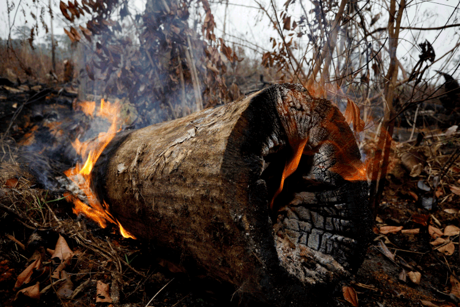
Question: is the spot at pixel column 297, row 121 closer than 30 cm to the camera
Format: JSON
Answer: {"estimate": false}

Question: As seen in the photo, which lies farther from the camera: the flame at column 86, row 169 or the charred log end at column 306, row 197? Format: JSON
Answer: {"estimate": "flame"}

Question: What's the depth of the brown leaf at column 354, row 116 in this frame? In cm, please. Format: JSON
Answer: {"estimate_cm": 68.5}

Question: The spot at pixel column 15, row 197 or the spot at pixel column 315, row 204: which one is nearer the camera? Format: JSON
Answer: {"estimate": "spot at pixel column 315, row 204"}

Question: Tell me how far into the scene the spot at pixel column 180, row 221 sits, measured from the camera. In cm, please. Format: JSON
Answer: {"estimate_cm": 55.1}

